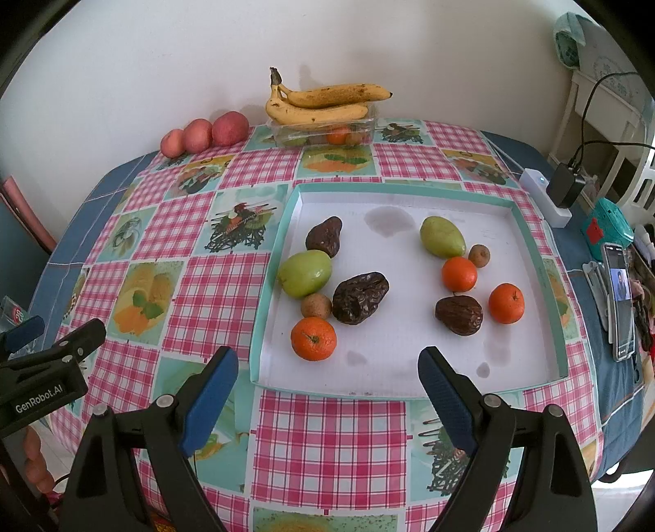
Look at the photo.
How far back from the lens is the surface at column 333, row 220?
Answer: Estimated at 10.3 inches.
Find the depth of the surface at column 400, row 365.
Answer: The surface at column 400, row 365 sits about 7.9 inches away.
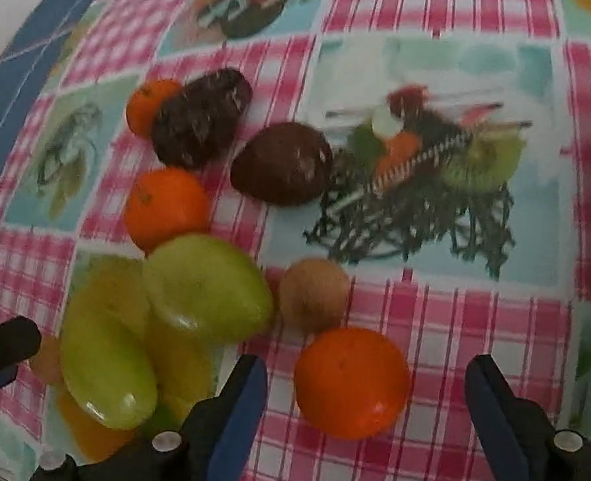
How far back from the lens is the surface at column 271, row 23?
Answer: Estimated at 8.4 inches.
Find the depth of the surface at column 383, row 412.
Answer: The surface at column 383, row 412 sits about 4.2 inches away.
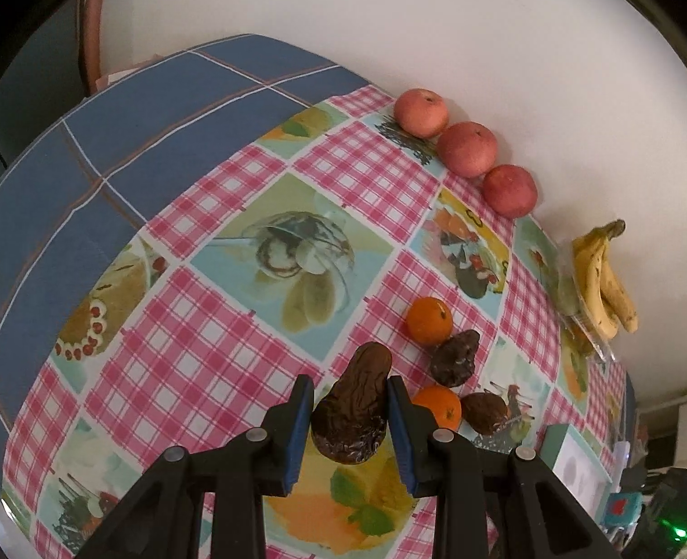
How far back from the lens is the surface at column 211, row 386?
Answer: Estimated at 5.8 inches.
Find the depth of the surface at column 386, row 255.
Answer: The surface at column 386, row 255 sits about 8.9 inches away.
